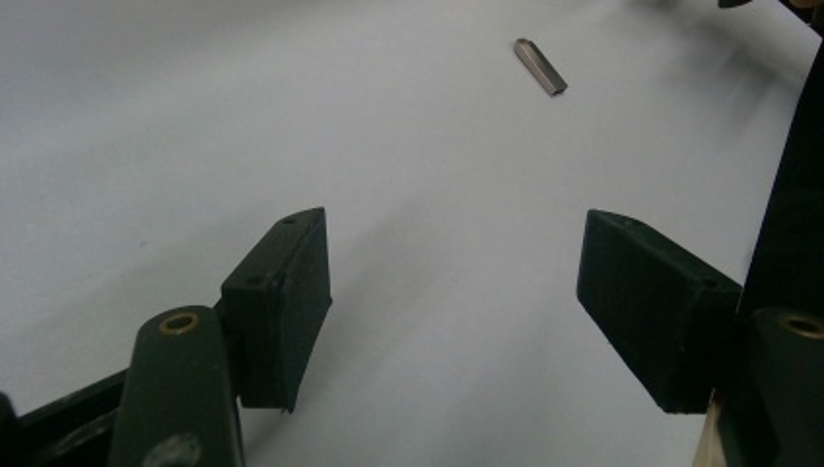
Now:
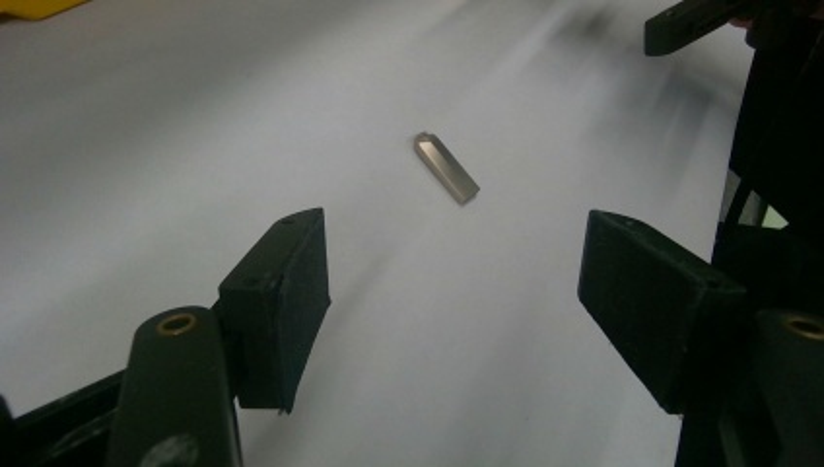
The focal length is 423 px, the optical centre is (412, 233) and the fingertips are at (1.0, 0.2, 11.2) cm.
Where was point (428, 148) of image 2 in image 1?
[527, 49]
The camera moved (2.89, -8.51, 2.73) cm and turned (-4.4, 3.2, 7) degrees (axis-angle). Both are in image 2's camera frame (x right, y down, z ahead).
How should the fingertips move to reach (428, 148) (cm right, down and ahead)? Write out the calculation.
In image 1: (527, 49)
Lens distortion: small
Corrected for the turn = (527, 49) rotated by (4.4, -3.2, -7) degrees = (480, 0)
Disparity in y = 0 - 148 = -148 px
Pixels from centre = 0 - 233 = -233 px
Depth = (focal length * move down - pixels from centre * move ahead) / disparity = (423 * (-8.51) - (-233) * 2.73) / (-148) = (-3599.73 - (-636.09)) / (-148) = -2963.64 / (-148) = 20.0 cm
Right of the camera = (x - centre x) * depth / focal length = (428 - 412) * 20.0 / 423 = 0.8 cm
Down from the camera = (y - centre y) * depth / focal length = (148 - 233) * 20.0 / 423 = -4.0 cm
Offset = (right, down, depth) - fingertips = (0.8, -4.0, 20.0) - (1.0, 0.2, 11.2) = (-0.2, -4.2, 8.8) cm
Between the fingers? no
